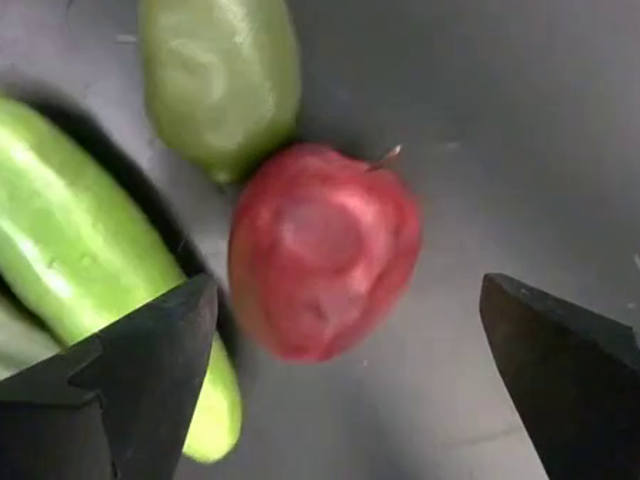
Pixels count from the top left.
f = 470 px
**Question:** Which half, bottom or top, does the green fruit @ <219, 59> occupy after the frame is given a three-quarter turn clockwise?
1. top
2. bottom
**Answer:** 2. bottom

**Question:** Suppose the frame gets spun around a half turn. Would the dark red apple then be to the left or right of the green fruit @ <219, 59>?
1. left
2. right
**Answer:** 1. left

